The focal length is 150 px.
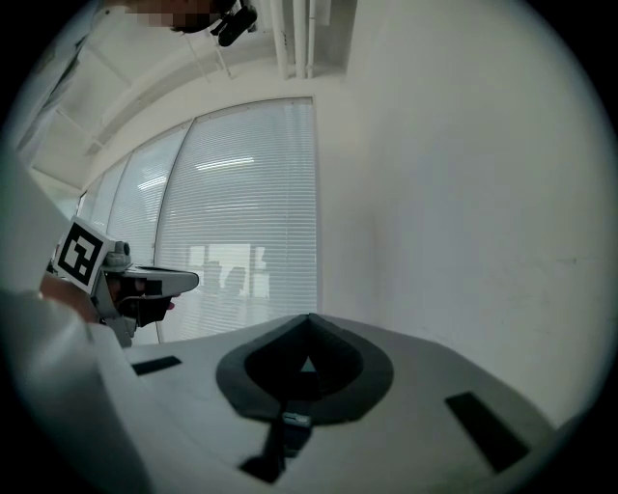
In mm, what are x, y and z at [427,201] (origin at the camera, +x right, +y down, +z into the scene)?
(318, -121, 323)

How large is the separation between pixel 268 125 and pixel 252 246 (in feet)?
2.611

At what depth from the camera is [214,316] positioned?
0.636 m

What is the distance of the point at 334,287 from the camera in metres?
0.639

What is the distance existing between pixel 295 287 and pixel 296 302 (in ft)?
0.237

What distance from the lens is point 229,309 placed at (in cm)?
64.4

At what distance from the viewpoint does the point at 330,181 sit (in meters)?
0.705

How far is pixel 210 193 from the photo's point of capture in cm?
72.3

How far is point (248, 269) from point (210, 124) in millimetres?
1184

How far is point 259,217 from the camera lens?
702 millimetres

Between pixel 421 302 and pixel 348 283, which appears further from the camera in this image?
pixel 348 283

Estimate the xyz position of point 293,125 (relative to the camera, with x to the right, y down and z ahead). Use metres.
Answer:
(-0.107, -0.766, 0.772)

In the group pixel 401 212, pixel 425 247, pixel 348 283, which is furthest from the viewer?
pixel 348 283

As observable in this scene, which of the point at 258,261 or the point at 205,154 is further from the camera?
the point at 205,154

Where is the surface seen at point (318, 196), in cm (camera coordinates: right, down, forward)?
(4.1, -24.5, 69.6)

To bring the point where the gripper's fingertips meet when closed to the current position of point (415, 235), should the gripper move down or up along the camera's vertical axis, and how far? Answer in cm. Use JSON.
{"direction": "up", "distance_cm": 8.3}

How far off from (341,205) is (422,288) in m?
0.491

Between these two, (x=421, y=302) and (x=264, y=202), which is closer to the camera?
(x=421, y=302)

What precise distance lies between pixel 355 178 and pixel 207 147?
1014 mm

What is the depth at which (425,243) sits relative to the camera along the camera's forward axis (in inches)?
13.51

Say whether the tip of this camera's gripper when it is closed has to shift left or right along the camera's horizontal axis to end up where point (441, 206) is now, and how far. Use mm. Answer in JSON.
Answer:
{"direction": "right", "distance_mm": 325}

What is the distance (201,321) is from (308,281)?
0.634m

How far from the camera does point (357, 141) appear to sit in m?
0.729

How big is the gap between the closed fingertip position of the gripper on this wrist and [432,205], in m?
0.413

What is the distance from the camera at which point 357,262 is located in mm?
648

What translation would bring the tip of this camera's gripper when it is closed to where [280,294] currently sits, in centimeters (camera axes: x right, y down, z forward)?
(-12.9, 17.5, 54.5)

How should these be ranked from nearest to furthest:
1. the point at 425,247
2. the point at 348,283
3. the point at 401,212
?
the point at 425,247, the point at 401,212, the point at 348,283
